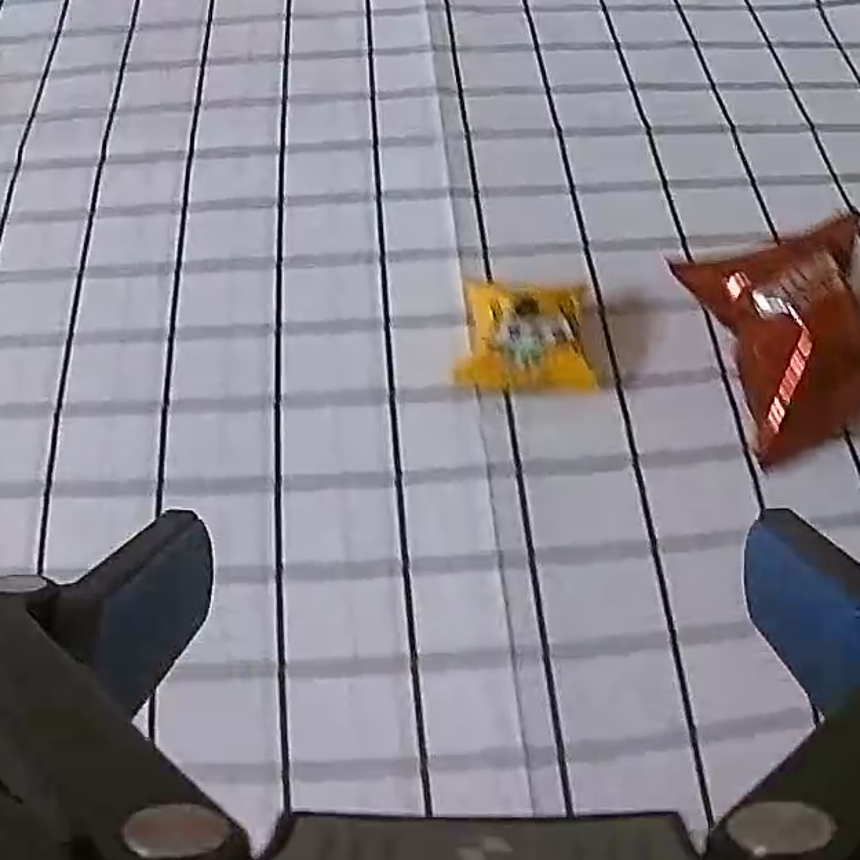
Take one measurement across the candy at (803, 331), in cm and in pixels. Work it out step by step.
Actual span ≈ 8.1 cm
Endpoints: (765, 247), (847, 424)
Span in the image = √((847 - 765)² + (424 - 247)²) = 195 px
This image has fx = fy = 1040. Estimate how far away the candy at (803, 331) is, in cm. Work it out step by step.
Distance from the camera = focal length · actual span / span in the image = 1040 · 8.1 / 195 = 43.2 cm
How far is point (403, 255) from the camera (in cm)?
47.2
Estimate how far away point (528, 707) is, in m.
0.339
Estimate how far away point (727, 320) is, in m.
0.431
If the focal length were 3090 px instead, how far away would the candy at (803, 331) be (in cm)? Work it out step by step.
Distance from the camera = focal length · actual span / span in the image = 3090 · 8.1 / 195 = 128.4 cm
